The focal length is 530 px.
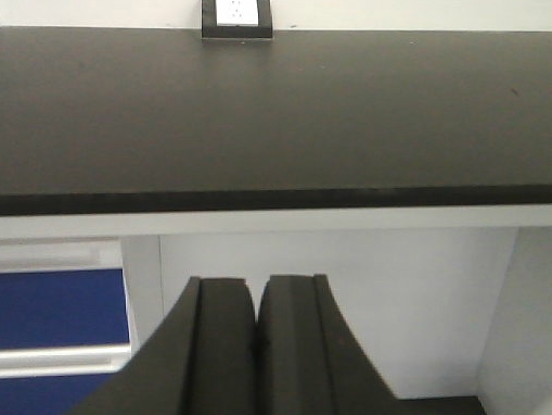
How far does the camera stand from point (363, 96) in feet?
2.499

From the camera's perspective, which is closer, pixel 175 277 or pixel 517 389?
pixel 175 277

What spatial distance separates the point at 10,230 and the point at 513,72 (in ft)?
2.630

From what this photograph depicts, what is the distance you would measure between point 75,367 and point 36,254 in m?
0.161

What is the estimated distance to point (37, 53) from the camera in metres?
0.889

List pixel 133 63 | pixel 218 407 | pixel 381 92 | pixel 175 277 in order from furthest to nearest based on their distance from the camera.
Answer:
pixel 175 277 > pixel 133 63 > pixel 381 92 > pixel 218 407

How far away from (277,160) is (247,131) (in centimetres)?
8.0

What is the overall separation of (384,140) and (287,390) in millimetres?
568

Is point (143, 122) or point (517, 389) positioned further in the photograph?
point (517, 389)

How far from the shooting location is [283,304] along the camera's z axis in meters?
0.109

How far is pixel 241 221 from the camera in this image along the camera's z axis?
536 millimetres

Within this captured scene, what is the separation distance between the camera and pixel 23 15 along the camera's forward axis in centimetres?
105.8

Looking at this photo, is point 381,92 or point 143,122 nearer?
point 143,122

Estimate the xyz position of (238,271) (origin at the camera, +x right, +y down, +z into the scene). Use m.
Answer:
(-0.072, 0.121, 1.024)

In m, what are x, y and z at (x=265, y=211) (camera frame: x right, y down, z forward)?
(-0.011, 0.004, 0.530)

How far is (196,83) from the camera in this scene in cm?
78.9

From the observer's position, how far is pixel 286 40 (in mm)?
1054

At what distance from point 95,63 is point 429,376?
0.948m

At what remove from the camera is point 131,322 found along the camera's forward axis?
2.028ft

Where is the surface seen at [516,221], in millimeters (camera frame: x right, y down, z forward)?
(250, 14, 571)

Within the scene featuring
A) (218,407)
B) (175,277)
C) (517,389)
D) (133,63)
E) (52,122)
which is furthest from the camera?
(517,389)

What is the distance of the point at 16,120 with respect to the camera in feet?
2.069

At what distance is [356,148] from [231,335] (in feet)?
1.711
